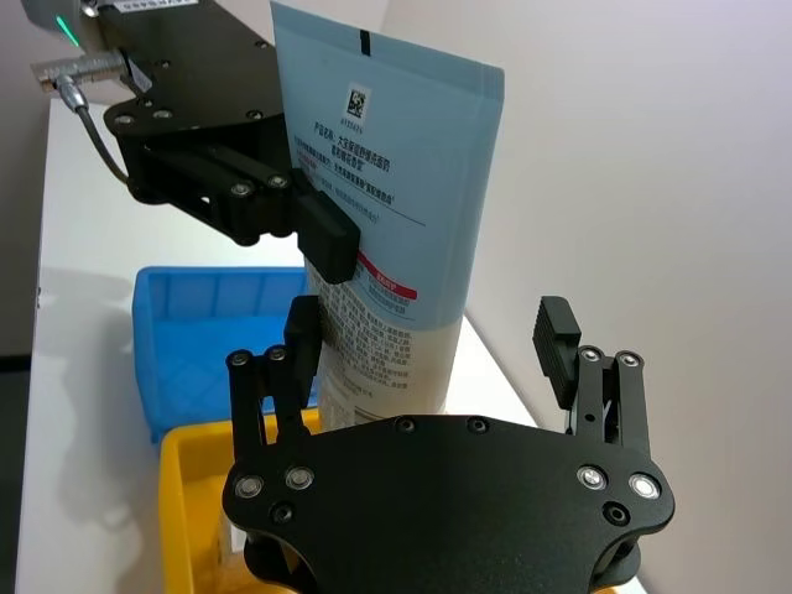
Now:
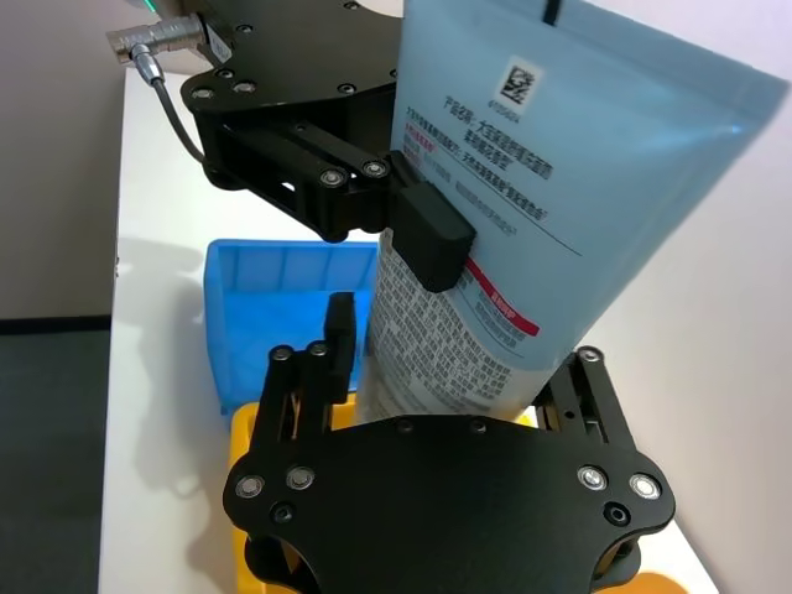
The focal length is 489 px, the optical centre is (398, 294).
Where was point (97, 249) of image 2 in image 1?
[15, 284]
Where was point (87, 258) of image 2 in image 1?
[4, 293]
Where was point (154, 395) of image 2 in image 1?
[79, 426]
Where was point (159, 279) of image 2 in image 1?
[85, 309]
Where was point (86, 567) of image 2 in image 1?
out of view
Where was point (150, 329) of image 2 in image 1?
[75, 360]
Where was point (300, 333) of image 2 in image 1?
hidden
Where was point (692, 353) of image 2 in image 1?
hidden
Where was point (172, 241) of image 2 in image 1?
[99, 271]
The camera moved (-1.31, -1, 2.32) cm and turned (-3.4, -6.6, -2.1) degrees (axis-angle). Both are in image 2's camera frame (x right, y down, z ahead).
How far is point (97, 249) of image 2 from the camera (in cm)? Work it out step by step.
In image 1: (15, 284)
Lens distortion: small
With the camera's turn undone = (15, 284) rotated by (3.4, 6.6, 2.1) degrees = (99, 245)
Disparity in y = 245 - 249 = -4 px, too small to triangulate
Depth ≈ 103.7 cm
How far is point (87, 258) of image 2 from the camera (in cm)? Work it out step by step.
In image 1: (4, 293)
Lens distortion: small
With the camera's turn undone = (4, 293) rotated by (3.4, 6.6, 2.1) degrees = (89, 253)
Disparity in y = 253 - 258 = -5 px, too small to triangulate
Depth ≈ 104.4 cm
